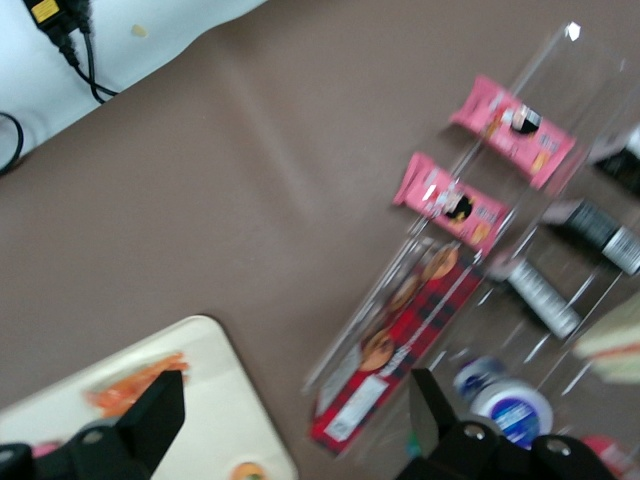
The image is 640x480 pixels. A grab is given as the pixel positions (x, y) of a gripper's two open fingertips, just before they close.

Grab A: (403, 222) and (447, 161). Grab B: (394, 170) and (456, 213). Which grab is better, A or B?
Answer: A

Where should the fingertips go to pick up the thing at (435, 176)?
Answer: [[399, 215], [471, 183]]

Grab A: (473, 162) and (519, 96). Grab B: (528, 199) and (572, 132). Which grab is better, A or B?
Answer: A

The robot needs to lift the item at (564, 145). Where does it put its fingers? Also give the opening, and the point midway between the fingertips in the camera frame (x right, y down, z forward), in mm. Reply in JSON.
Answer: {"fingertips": [[481, 165], [515, 96]], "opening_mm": 85, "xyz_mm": [196, -123, 431]}

